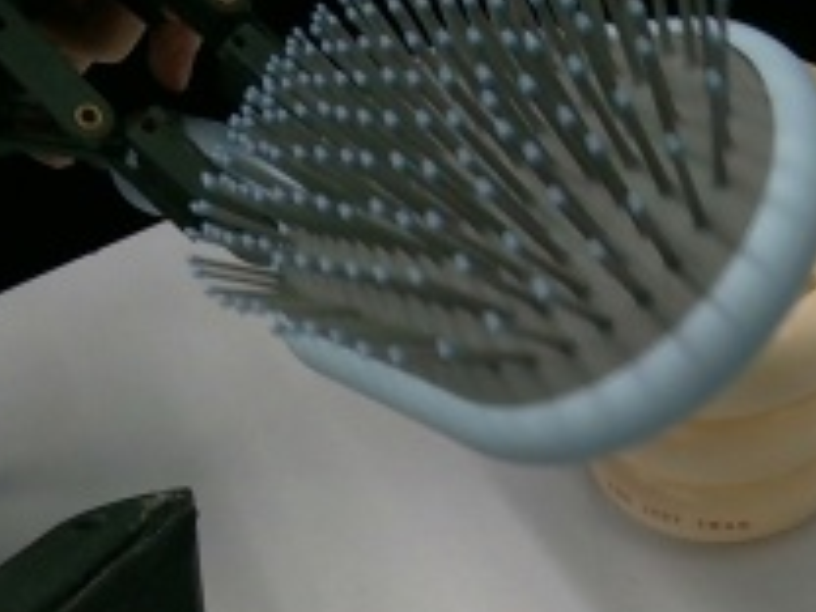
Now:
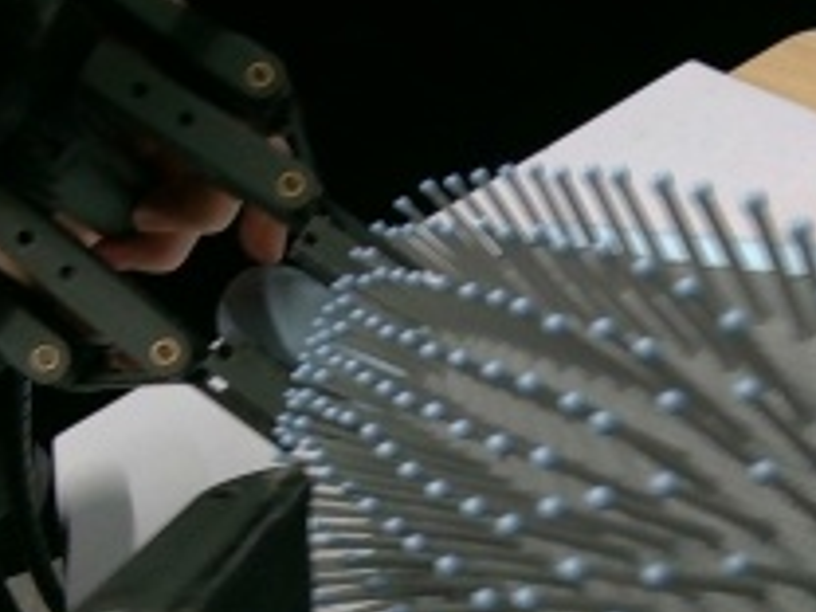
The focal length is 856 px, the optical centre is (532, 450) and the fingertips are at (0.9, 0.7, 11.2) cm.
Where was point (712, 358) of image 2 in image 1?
[629, 78]
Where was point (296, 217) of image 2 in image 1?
[223, 26]
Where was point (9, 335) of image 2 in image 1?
out of view
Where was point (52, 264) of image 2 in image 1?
out of view
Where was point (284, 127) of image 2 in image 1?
out of view
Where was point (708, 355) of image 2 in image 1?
[627, 76]
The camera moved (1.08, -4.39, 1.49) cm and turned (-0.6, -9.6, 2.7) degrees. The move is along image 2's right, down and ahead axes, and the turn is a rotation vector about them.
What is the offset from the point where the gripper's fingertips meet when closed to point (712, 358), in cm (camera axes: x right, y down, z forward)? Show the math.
In image 1: (629, 78)
Lens distortion: small
Corrected for the turn = (629, 78) rotated by (0.6, 9.6, -2.7) degrees = (760, 47)
Parallax in y = 47 − 358 = -311 px
Pixels from centre = 47 − 450 = -403 px
Depth = (focal length × move down − pixels from centre × move ahead) / parallax = (856 × (-4.39) − (-403) × 1.49) / (-311) = (-3757.84 − (-600.47)) / (-311) = -3157.37 / (-311) = 10.2 cm
Right of the camera = (x − centre x) × depth / focal length = (712 − 532) × 10.2 / 856 = 2.1 cm
Down from the camera = (y − centre y) × depth / focal length = (358 − 450) × 10.2 / 856 = -1.1 cm
Offset = (right, down, depth) − fingertips = (2.1, -1.1, 10.2) − (0.9, 0.7, 11.2) = (1.2, -1.8, -1.0) cm
If I closed now, would that point be between the fingertips? no
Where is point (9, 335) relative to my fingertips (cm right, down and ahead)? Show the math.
In image 1: out of view, so can't triangulate
Depth ≈ 16.7 cm
Right of the camera = (x − centre x) × depth / focal length = (9 − 532) × 16.7 / 856 = -10.2 cm
Down from the camera = (y − centre y) × depth / focal length = (335 − 450) × 16.7 / 856 = -2.2 cm
Offset = (right, down, depth) − fingertips = (-10.2, -2.2, 16.7) − (0.9, 0.7, 11.2) = (-11.1, -2.9, 5.5) cm
If I closed now, would that point be between the fingertips? no
